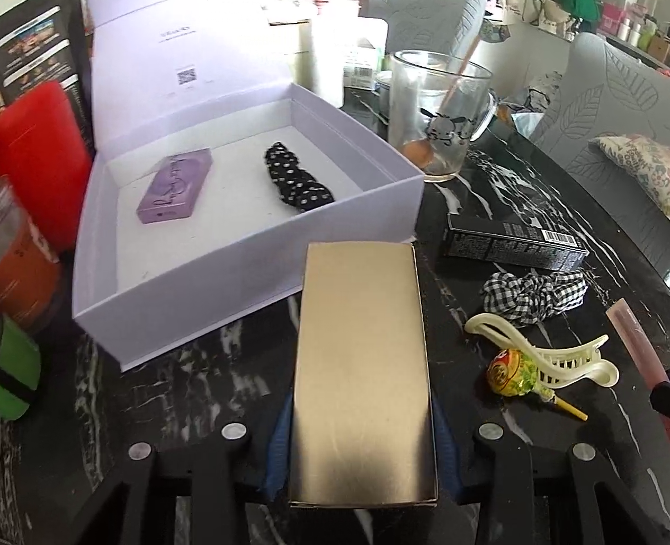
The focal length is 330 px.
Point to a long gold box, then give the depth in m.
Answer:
(362,367), 0.101 m

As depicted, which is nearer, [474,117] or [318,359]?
[318,359]

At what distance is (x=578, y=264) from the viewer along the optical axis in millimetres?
205

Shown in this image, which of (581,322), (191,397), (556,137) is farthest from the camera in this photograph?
(556,137)

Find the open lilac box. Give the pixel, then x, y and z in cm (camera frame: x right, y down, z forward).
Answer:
(254, 265), at (-4.3, -0.4, 17.2)

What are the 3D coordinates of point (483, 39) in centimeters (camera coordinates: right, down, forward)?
(88.9, -147.3, 148.7)

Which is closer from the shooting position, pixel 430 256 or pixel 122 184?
pixel 430 256

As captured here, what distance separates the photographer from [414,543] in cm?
11.1

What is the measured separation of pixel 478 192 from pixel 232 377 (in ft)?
0.837

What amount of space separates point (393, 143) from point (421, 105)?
5.5 centimetres

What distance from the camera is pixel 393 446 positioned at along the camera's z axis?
0.087m

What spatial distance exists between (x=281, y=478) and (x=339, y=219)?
13.7 cm

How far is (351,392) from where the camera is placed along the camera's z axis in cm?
9.7

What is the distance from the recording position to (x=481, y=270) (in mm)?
216

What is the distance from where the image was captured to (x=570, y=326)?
0.602ft

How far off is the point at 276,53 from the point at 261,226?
22.4 cm

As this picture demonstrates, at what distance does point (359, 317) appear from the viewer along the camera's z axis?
11.2 centimetres

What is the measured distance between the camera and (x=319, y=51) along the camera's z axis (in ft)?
1.069

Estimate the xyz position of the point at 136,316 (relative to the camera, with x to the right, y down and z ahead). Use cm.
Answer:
(-10.7, 2.2, 14.9)
